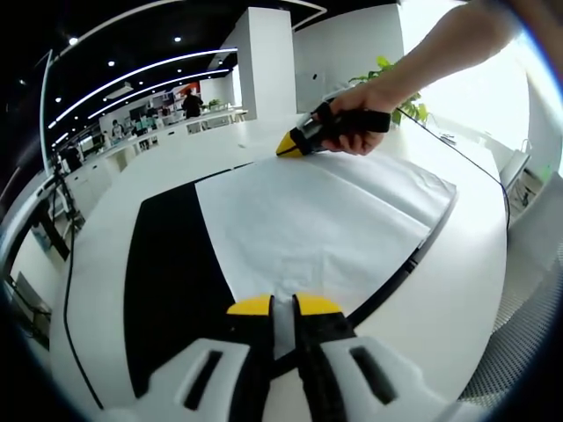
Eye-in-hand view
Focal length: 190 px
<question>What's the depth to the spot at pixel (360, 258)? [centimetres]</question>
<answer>I'd say 14.0 cm.</answer>
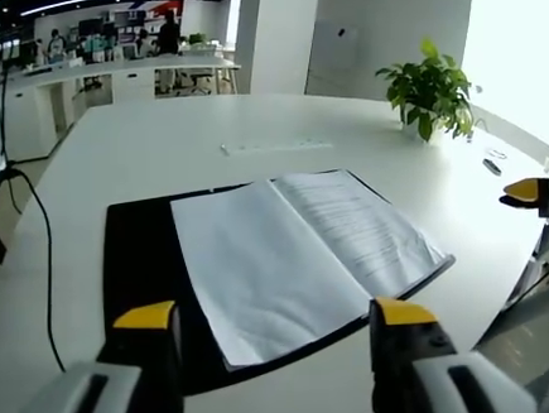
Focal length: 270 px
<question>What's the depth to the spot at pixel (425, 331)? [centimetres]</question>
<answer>I'd say 7.9 cm.</answer>
